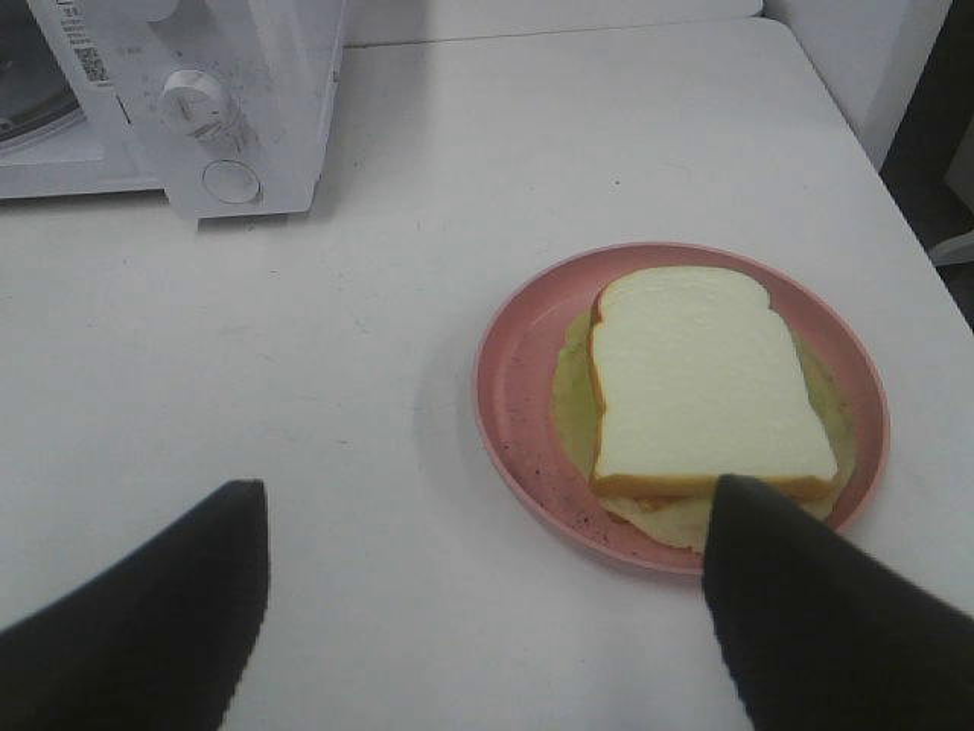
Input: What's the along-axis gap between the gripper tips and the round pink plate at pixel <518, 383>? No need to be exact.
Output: The gripper's remaining advance to be level with the round pink plate at pixel <518, 383> is 29 centimeters.
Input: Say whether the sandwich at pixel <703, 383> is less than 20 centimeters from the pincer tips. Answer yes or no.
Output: no
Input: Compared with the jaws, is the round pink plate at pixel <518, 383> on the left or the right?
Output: Horizontally, the round pink plate at pixel <518, 383> is offset from the gripper to the right.
